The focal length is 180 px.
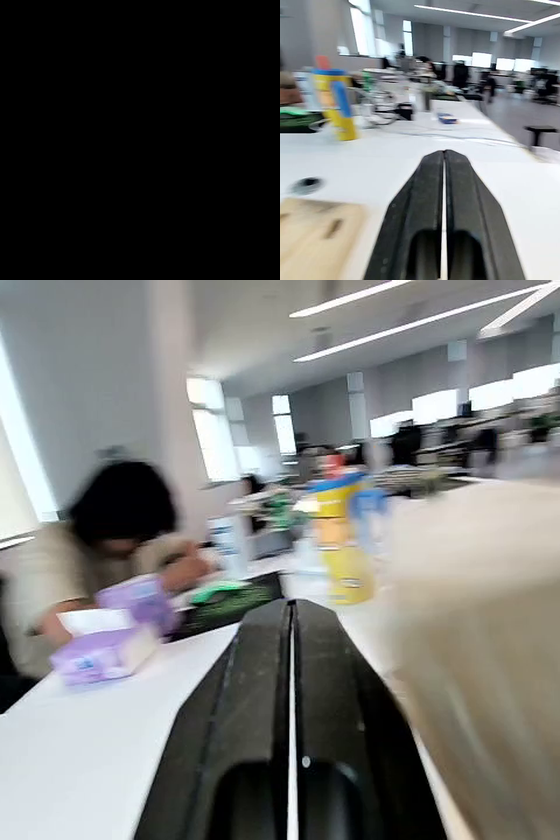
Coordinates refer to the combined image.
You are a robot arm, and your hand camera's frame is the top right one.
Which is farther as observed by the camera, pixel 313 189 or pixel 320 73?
pixel 320 73

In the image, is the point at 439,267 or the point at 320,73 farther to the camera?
the point at 320,73

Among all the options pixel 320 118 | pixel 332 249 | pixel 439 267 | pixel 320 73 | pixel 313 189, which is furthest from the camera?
pixel 320 118

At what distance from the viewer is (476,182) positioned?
0.064m

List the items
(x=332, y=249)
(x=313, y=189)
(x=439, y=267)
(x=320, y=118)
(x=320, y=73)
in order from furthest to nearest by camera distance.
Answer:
1. (x=320, y=118)
2. (x=320, y=73)
3. (x=313, y=189)
4. (x=332, y=249)
5. (x=439, y=267)

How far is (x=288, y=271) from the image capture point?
0.203 metres

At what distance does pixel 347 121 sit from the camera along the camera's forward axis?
58.2 centimetres

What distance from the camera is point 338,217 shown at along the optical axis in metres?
0.274

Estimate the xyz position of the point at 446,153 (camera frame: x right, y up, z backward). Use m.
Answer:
(0.014, -0.007, -0.089)

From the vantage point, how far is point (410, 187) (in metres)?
0.067

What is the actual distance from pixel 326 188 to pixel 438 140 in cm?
36.5

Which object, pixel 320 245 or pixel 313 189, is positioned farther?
pixel 313 189

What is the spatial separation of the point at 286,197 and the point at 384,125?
1.445ft

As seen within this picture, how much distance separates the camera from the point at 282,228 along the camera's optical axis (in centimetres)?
25.5

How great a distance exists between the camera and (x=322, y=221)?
267mm

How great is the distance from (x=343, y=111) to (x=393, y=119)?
0.285m

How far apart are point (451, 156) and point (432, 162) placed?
0.036ft

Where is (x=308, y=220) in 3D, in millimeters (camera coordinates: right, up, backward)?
(-159, -116, -267)

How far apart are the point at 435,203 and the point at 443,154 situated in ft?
0.107

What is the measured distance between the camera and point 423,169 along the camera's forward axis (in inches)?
2.94

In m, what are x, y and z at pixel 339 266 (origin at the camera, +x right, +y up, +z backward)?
(-0.093, -0.147, -0.209)

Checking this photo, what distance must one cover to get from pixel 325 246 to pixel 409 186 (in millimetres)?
232

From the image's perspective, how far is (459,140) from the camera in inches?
24.39
